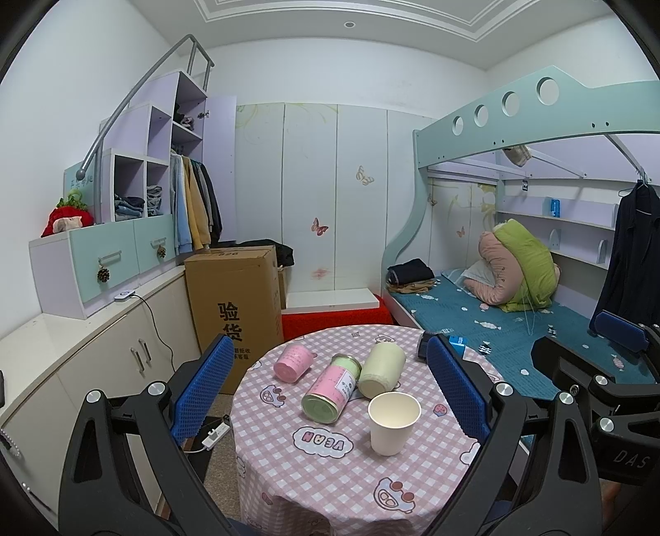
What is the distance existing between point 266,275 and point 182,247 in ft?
1.729

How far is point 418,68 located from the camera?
5.489ft

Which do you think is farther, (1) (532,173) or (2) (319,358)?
(1) (532,173)

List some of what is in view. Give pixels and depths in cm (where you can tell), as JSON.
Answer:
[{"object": "round tabletop", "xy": [322, 474], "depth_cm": 27.2}, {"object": "cardboard box", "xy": [235, 305], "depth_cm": 120.0}, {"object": "small pink cup", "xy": [293, 363], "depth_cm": 48.7}, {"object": "pale green cup", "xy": [382, 369], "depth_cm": 43.1}, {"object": "white paper cup", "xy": [392, 421]}, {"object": "pink-and-green can", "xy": [330, 390], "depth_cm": 38.4}]

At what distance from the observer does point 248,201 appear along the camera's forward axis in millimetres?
1785

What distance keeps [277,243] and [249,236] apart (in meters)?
0.246

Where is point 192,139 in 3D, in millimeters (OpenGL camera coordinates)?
(-1012, 922, -1494)

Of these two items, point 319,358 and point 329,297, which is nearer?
point 319,358

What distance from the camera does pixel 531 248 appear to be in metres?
1.328

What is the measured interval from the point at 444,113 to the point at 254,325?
2.242 m

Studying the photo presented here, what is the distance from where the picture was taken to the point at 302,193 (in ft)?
5.993

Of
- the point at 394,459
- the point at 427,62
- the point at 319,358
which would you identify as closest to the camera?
the point at 394,459

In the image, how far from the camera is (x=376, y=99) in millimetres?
1720

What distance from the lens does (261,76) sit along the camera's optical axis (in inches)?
61.53

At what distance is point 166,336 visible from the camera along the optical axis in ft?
3.025

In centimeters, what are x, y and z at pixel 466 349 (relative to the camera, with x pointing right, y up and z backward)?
(35.9, -22.2, -57.4)

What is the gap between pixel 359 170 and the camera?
6.016 ft

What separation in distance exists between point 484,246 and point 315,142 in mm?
1488
